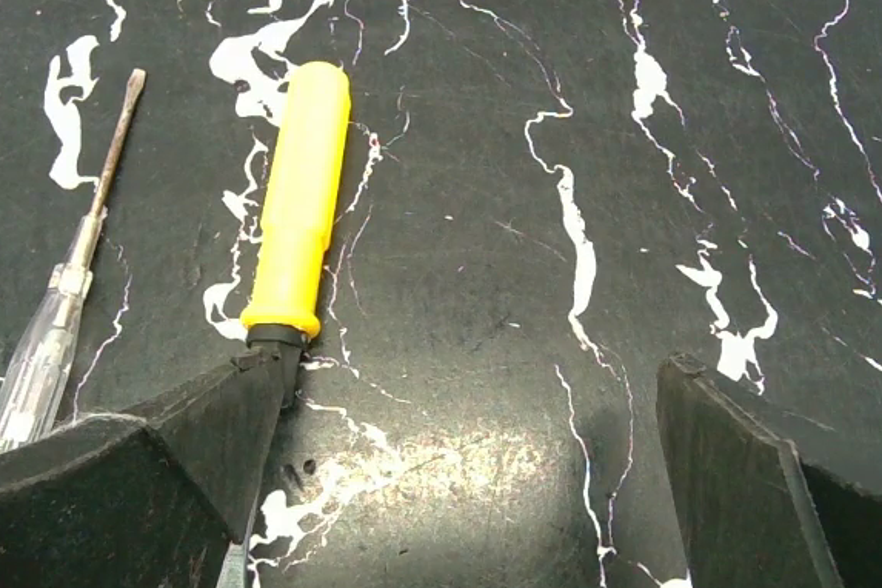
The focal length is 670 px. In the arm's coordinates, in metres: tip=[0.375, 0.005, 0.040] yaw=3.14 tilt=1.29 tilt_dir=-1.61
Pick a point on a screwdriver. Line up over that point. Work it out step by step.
Screwdriver: at (23, 413)
Where the gripper would land: (454, 397)
Error right in the picture ≈ -0.099 m
Error up in the picture ≈ -0.008 m
Picture right, in the arm's axes = (cos(yaw), sin(yaw)) = (cos(3.14), sin(3.14)) = (-1.000, 0.002)
Picture up, in the arm's axes = (-sin(yaw), cos(yaw)) = (-0.002, -1.000)
Move = error right × picture right + error up × picture up = -0.099 × (-1.000, 0.002) + (-0.008) × (-0.002, -1.000) = (0.099, 0.008) m
New position = tip + move = (0.375, 0.005) + (0.099, 0.008) = (0.474, 0.013) m
Distance to move = √(0.099² + 0.008²) = 0.099 m
Already lined up (within 0.02 m)? 0.099 ≥ 0.02, so no
